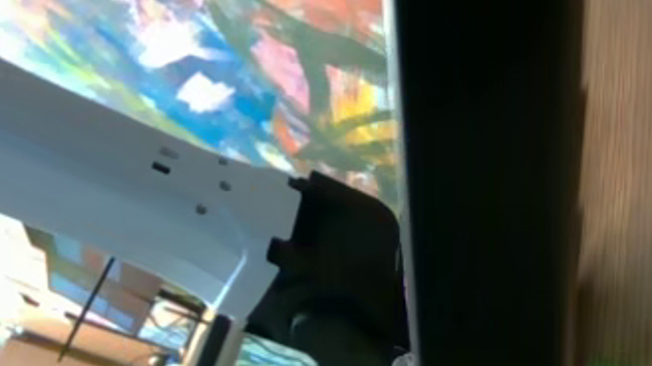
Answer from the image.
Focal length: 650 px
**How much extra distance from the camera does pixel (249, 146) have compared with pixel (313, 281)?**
about 1.16 meters

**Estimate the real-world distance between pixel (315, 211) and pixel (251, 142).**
about 1.14 meters

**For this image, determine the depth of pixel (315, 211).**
about 0.33 meters

